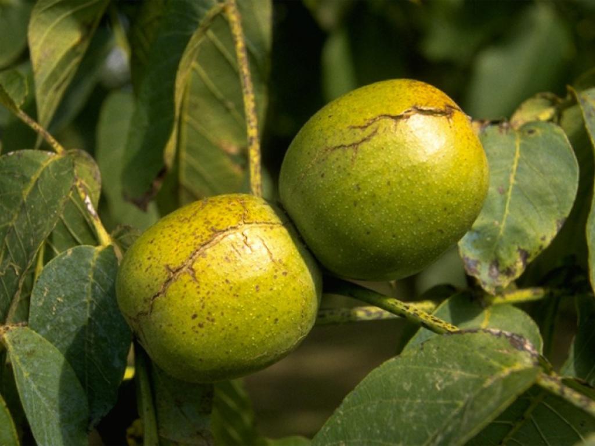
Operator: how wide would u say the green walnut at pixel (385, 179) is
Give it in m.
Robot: 0.047 metres.
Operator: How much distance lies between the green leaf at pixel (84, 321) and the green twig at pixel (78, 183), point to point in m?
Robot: 0.044 metres.
